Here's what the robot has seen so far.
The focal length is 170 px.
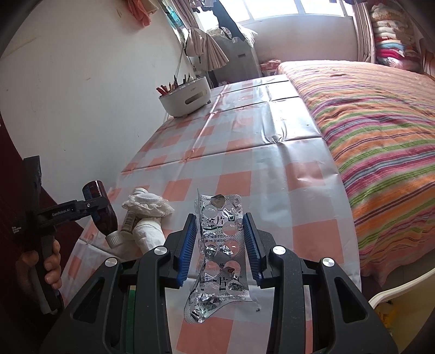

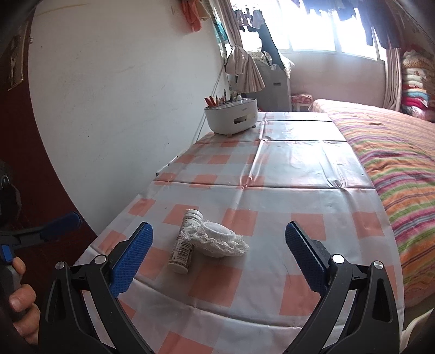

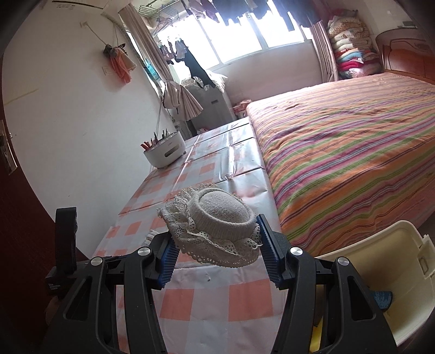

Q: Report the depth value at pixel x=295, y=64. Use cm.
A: roughly 201.7 cm
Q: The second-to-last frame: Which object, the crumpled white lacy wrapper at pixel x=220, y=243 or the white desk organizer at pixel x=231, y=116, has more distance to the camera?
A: the white desk organizer
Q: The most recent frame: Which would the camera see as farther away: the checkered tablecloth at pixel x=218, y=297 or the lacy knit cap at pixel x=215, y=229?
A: the checkered tablecloth
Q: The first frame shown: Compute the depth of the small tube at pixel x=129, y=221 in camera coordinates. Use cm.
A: roughly 25.2 cm
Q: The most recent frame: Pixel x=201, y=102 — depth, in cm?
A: roughly 200.4 cm
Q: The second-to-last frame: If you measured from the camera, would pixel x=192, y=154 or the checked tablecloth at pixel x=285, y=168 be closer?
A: the checked tablecloth at pixel x=285, y=168
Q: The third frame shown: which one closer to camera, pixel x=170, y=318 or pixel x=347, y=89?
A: pixel x=170, y=318
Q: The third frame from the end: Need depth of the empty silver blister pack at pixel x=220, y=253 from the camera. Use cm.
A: roughly 10.5 cm
